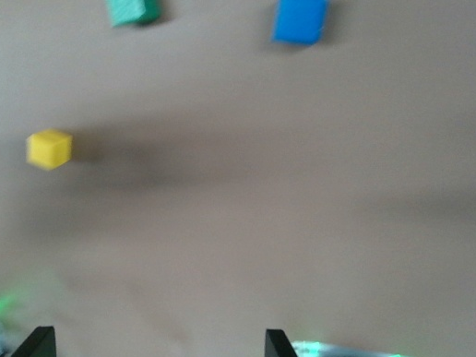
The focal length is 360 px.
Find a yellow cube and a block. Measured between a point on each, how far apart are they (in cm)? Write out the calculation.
Yellow cube: at (49, 146), depth ≈ 61.0 cm
Block: at (301, 10), depth ≈ 39.5 cm
Difference in the image plane ≈ 38.1 cm
Depth difference = 61.0 - 39.5 = 21.5 cm
Total distance = √(difference in the image plane² + depth difference²) = √(38.1² + 21.5²) = 43.7 cm
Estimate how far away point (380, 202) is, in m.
0.497
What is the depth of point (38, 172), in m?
0.710
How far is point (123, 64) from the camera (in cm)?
54.9
